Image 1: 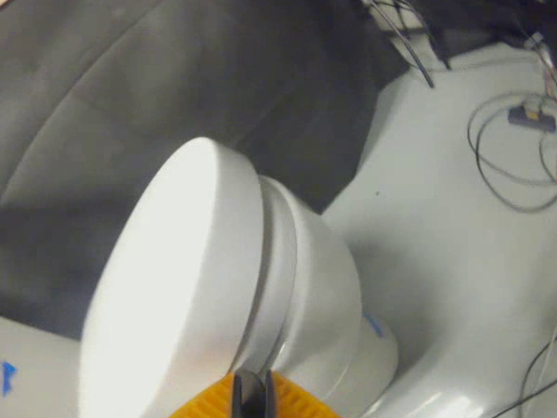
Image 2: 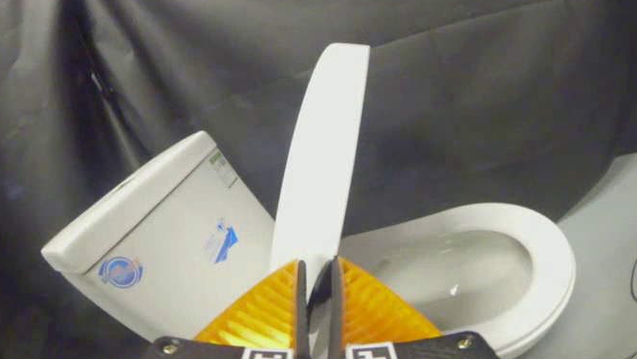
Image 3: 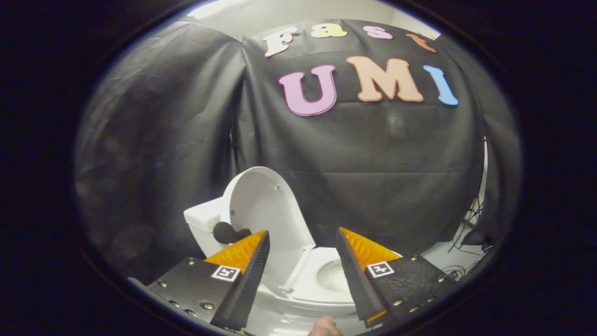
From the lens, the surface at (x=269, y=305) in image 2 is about 107 millimeters away.
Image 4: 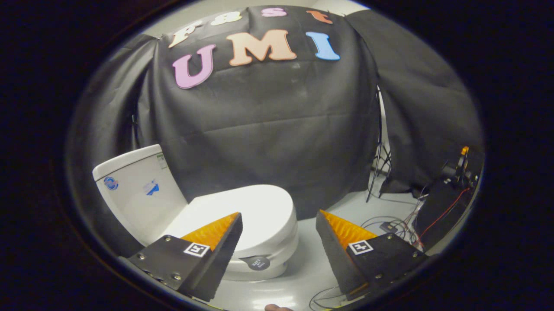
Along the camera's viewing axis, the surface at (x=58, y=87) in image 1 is 454 millimeters out.
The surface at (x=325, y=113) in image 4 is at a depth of 670 millimeters.
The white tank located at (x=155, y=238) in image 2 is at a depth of 338 millimeters.
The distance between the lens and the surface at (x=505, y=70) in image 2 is 560 millimeters.
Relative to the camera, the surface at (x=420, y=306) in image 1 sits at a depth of 440 millimeters.
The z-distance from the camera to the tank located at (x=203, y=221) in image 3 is 233 millimeters.
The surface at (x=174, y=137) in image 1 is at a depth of 602 millimeters.
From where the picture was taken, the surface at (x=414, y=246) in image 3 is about 617 millimeters away.
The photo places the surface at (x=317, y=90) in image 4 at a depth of 640 millimeters.
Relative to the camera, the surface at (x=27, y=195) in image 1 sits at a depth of 514 millimeters.
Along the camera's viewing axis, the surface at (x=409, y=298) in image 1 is 469 millimeters out.
